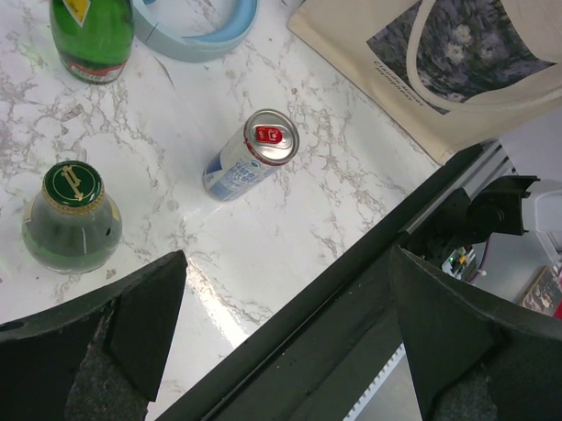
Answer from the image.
Prompt: From where the camera stands, is the squat bottle at (72, 219) or the silver can at (252, 155) closer?
Response: The squat bottle

Prompt: What's the camera depth reading for point (218, 178)?
Response: 37.6 cm

Prompt: Say the depth of point (340, 348).
Response: 44.7 cm

Prompt: For this image, determine the depth of point (97, 112).
Response: 37.9 cm

Prompt: Estimate the camera's range to point (510, 415).
Response: 6.7 cm

Prompt: Out of point (233, 163) and point (58, 389), which is closer in?
Response: Point (58, 389)

Prompt: Quick one: depth of point (123, 414)?
Response: 9.6 cm

